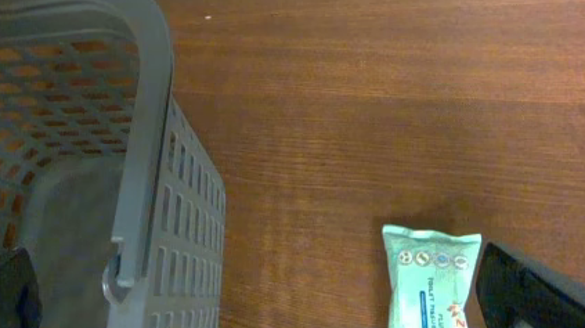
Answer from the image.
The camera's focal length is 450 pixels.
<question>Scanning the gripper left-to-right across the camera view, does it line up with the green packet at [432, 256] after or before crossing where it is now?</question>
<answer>After</answer>
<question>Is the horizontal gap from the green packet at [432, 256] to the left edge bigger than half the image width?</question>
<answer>Yes</answer>
